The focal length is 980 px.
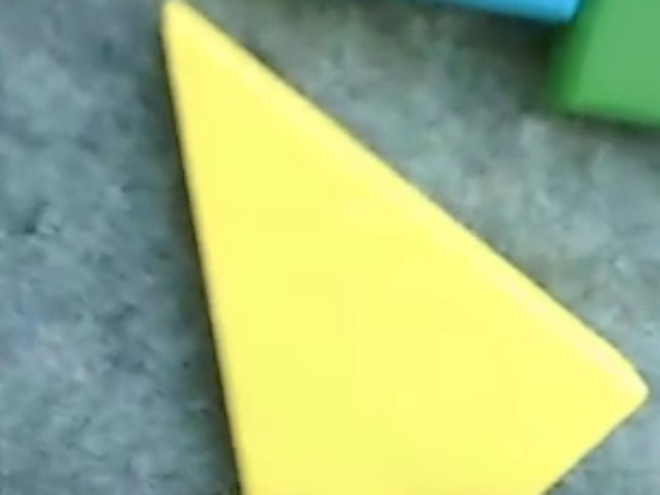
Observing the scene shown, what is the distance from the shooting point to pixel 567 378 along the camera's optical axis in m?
0.11

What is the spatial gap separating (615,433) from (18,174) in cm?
7.8

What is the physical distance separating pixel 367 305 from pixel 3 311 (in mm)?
43

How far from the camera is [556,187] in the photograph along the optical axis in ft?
0.36

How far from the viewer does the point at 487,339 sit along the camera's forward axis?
4.32 inches

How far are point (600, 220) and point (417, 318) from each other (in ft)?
0.08

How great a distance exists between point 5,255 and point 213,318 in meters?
0.03

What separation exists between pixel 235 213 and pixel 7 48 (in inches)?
1.14

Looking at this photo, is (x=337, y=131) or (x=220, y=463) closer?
(x=337, y=131)

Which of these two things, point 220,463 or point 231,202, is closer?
point 231,202

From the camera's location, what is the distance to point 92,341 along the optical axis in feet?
0.38

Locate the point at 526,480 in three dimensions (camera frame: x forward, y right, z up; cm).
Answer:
(11.6, 2.4, -2.8)

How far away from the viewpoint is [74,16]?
0.10 metres

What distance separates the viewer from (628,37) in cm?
9.6

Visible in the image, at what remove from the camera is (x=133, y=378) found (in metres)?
0.12

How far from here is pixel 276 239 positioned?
104 millimetres

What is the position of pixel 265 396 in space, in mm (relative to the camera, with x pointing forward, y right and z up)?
(112, -7, -17)

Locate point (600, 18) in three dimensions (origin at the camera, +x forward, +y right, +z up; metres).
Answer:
(0.095, 0.025, 0.021)

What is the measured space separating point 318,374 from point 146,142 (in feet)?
0.10

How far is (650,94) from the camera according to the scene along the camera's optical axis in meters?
0.10
